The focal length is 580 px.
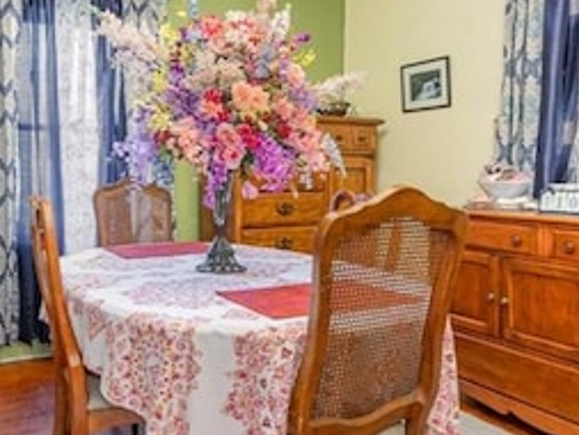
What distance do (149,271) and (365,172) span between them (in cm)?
247

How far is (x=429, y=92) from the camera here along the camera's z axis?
389 centimetres

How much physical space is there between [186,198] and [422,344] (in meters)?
2.68

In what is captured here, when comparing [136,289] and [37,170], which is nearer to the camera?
[136,289]

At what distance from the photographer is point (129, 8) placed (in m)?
3.50

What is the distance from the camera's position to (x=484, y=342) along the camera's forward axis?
113 inches

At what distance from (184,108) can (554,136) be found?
212 cm

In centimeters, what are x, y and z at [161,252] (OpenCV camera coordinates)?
(-55, 14, 236)

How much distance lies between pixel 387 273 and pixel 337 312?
15 centimetres

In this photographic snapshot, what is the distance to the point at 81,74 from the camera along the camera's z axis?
3420 mm

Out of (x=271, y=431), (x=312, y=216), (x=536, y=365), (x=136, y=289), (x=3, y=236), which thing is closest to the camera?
(x=271, y=431)

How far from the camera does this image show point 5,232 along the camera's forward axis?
126 inches

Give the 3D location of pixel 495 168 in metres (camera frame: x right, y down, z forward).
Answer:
(1.01, -0.27, 3.13)

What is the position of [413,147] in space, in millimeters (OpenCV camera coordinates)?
(790, -490, 4055)

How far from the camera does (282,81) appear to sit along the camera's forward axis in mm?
1815

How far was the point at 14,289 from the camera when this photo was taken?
326 cm

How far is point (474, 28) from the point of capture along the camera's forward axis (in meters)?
3.59

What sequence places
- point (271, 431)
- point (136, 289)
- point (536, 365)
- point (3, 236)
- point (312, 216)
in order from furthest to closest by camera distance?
point (312, 216) → point (3, 236) → point (536, 365) → point (136, 289) → point (271, 431)

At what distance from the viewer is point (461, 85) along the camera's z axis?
3.69 metres

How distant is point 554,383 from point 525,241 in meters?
0.58

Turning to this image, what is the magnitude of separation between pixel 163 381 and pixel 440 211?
29.5 inches

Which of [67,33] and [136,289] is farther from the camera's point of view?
[67,33]

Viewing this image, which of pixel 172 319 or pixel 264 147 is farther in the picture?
pixel 264 147
